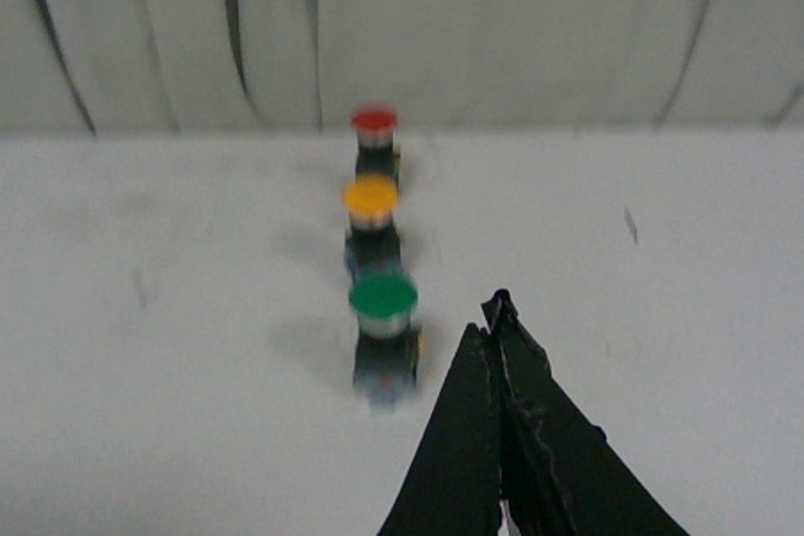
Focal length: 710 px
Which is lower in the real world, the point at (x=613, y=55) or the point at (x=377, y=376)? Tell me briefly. The one that's lower is the point at (x=377, y=376).
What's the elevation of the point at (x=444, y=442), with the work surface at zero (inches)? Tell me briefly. Measured up from the work surface, the point at (x=444, y=442) is at 11 inches.
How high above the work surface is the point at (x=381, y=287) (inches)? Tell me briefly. The point at (x=381, y=287) is 3 inches above the work surface.
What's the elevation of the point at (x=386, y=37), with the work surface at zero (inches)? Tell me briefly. Measured up from the work surface, the point at (x=386, y=37) is at 4 inches.
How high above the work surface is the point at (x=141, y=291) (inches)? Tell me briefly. Relative to the work surface, the height of the point at (x=141, y=291) is 0 inches.
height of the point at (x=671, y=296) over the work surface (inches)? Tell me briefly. Measured up from the work surface, the point at (x=671, y=296) is at 0 inches.
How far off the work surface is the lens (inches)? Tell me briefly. The camera is 13 inches above the work surface.
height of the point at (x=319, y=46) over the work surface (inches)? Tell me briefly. Relative to the work surface, the height of the point at (x=319, y=46) is 4 inches.
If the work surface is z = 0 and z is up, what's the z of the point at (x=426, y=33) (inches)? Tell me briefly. Measured up from the work surface, the point at (x=426, y=33) is at 4 inches.
